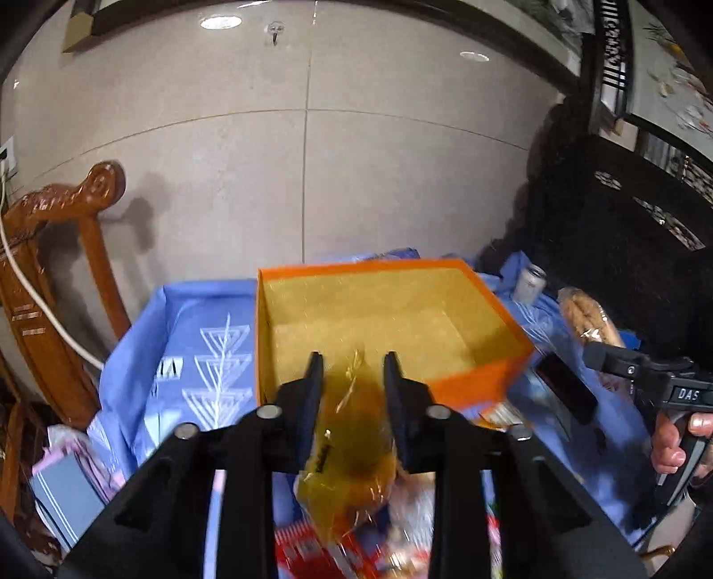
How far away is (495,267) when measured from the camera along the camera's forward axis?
1.803 ft

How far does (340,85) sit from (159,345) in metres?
0.505

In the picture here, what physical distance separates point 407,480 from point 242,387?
25.0cm

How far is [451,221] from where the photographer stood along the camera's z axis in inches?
21.79

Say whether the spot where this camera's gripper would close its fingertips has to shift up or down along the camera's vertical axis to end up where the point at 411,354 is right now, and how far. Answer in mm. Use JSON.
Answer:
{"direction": "down", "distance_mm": 63}

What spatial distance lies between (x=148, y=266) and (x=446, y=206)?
2.008 feet

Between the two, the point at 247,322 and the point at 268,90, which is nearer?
the point at 268,90

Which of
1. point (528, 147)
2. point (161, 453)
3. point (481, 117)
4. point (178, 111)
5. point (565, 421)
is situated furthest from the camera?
point (528, 147)

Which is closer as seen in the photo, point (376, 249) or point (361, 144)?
point (361, 144)

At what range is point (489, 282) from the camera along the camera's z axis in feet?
1.783

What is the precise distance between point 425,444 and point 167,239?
50.8 centimetres

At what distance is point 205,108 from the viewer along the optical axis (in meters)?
0.296

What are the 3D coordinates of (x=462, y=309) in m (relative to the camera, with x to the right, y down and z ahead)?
(0.192, 0.028, 0.455)

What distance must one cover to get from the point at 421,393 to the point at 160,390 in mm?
401

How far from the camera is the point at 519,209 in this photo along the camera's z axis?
1.906ft

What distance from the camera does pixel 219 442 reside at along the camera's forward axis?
0.222 ft

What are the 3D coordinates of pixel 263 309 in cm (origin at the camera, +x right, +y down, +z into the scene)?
(-12.4, 2.3, 36.8)

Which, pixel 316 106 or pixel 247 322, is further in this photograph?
pixel 247 322

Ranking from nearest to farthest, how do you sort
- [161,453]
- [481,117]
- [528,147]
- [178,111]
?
[161,453]
[178,111]
[481,117]
[528,147]

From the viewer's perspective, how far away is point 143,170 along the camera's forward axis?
1.037 ft

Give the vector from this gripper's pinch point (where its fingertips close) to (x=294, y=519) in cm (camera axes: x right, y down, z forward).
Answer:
(-6.3, 21.1, 8.9)

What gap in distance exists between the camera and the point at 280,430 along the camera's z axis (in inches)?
2.93

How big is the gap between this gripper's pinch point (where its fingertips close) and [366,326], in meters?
0.334

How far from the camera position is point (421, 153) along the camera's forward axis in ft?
1.448

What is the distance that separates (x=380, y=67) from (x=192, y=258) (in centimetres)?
46.7

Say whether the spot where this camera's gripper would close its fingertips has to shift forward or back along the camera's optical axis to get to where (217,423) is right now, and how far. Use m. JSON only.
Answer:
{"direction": "forward", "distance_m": 0.168}

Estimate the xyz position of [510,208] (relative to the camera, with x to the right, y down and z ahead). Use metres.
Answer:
(0.389, -0.209, 0.574)
